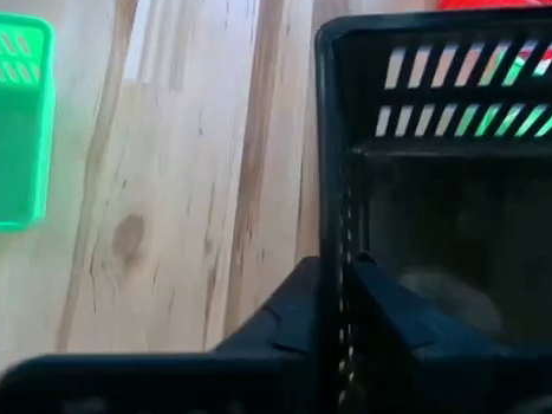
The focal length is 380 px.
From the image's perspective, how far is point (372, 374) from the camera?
7.9 centimetres

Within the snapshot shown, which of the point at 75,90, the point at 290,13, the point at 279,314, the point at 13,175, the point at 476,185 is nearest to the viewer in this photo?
the point at 279,314

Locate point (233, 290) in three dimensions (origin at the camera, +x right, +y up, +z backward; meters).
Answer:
(-0.027, -0.055, -0.254)

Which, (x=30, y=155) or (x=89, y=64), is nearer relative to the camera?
(x=30, y=155)

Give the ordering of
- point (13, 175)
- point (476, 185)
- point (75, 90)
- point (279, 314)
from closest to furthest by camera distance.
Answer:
point (279, 314)
point (476, 185)
point (13, 175)
point (75, 90)

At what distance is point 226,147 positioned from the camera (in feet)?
0.896

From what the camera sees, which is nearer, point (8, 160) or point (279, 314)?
point (279, 314)

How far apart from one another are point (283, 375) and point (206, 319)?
22.4 centimetres

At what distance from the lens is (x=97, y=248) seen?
0.241 metres

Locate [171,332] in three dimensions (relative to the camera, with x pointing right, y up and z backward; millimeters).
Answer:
(-64, -78, -240)

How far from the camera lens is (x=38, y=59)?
222mm

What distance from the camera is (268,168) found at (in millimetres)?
277

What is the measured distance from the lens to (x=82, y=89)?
0.849ft

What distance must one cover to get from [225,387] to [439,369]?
0.032m

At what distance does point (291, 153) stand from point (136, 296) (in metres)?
0.142

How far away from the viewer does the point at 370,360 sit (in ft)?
0.264

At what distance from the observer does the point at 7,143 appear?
23.8 centimetres

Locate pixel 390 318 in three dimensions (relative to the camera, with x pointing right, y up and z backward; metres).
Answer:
(0.021, -0.020, -0.069)

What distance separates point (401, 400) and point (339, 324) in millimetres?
29

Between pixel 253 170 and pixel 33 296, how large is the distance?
0.502ft

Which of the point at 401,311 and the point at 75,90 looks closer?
the point at 401,311

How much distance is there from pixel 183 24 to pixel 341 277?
25.7 centimetres

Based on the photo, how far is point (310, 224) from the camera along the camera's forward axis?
276mm
